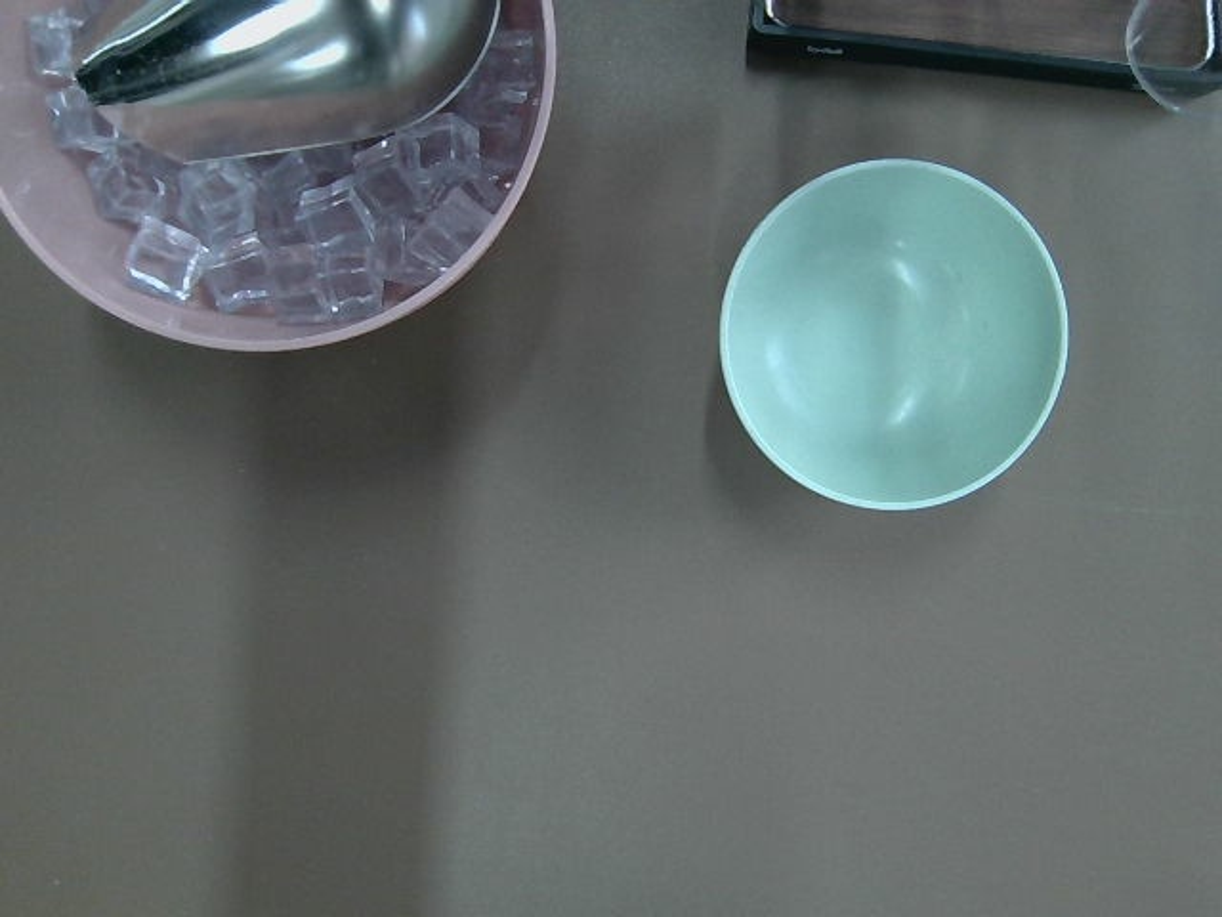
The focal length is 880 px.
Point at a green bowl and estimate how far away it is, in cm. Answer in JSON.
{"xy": [898, 323], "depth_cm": 39.0}
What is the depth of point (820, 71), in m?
0.396
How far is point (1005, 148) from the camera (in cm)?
39.8
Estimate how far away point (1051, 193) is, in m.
0.399
